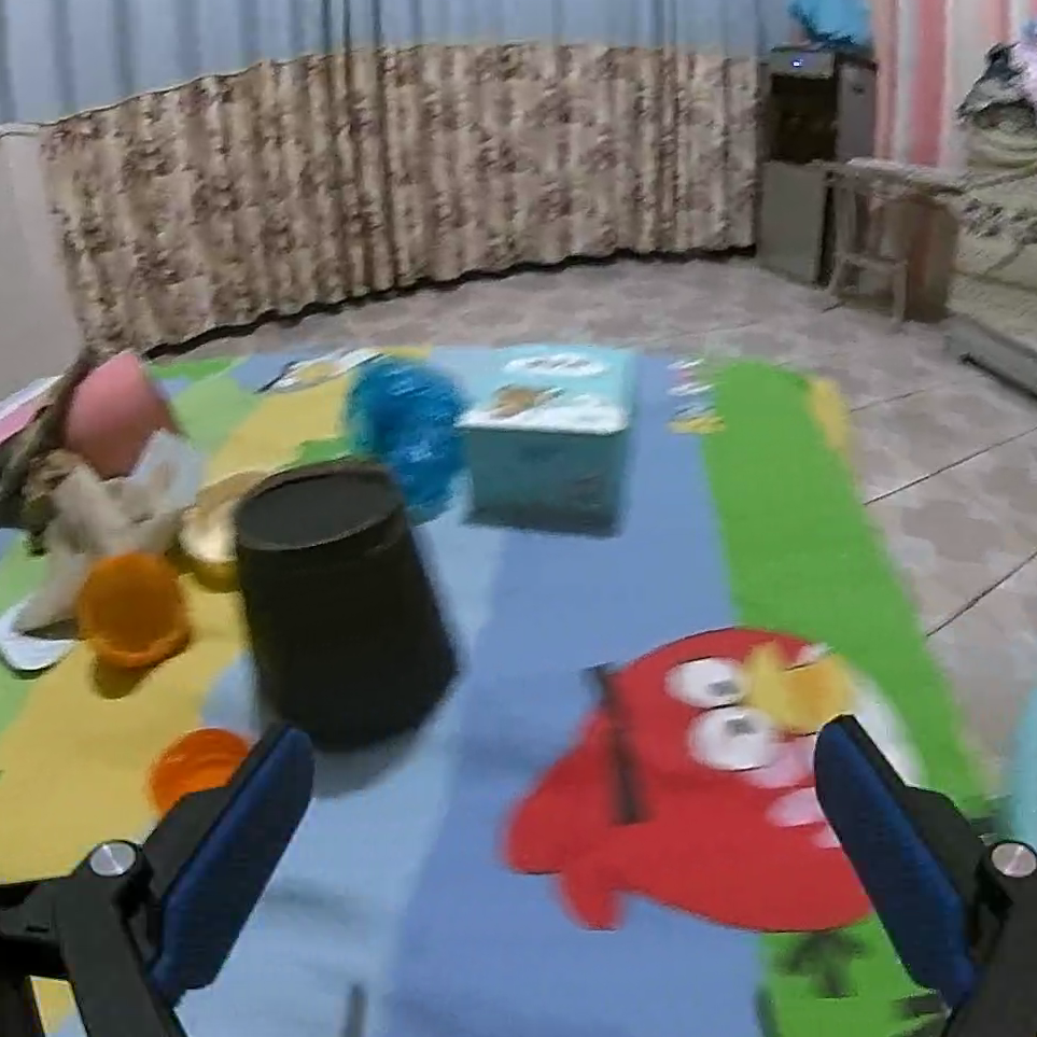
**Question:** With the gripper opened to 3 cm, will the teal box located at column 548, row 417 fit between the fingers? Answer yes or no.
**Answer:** No

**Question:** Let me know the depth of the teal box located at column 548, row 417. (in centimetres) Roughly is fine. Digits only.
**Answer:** 29

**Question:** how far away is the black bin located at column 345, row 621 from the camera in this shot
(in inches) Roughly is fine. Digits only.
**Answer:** 7

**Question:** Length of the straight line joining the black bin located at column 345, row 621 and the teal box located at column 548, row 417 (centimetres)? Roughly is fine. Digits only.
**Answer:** 14

